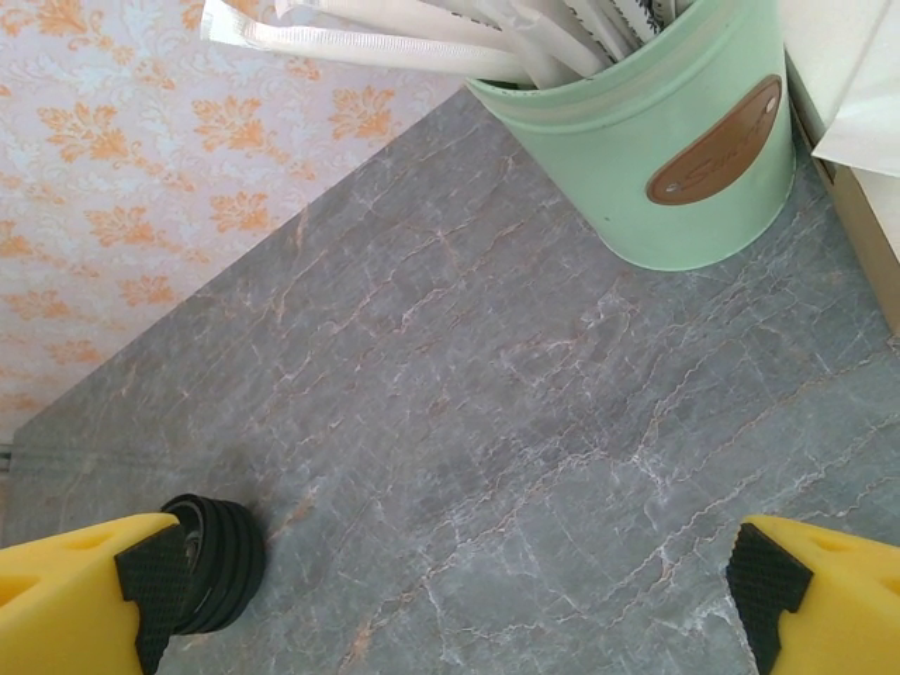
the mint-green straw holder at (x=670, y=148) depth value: 192 mm
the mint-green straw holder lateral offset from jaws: Right: 75 mm
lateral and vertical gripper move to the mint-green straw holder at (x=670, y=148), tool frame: Right: 75 mm and up: 47 mm
